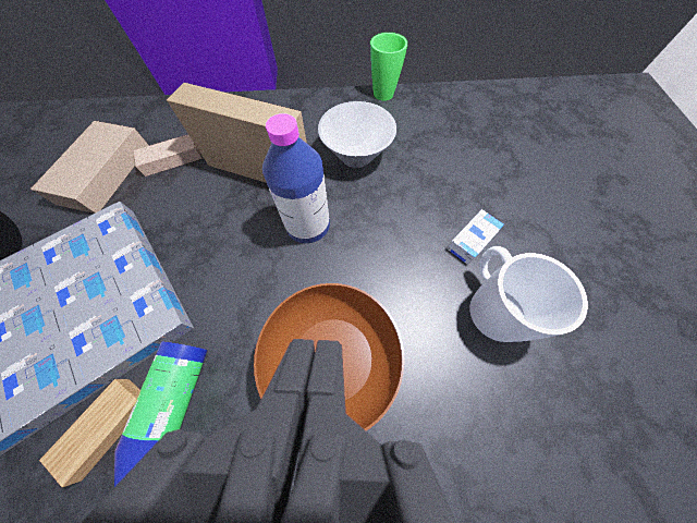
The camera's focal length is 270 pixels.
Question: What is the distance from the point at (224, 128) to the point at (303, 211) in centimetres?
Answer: roughly 17.4 centimetres

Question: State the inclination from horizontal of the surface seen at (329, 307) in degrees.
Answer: roughly 48°

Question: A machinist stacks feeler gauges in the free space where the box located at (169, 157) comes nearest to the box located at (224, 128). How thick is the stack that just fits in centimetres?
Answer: roughly 2.0 centimetres

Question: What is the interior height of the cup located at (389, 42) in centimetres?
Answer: roughly 9.0 centimetres

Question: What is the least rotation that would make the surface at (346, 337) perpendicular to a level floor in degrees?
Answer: roughly 90°

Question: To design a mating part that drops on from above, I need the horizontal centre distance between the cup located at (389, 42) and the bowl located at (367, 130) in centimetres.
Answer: roughly 18.1 centimetres

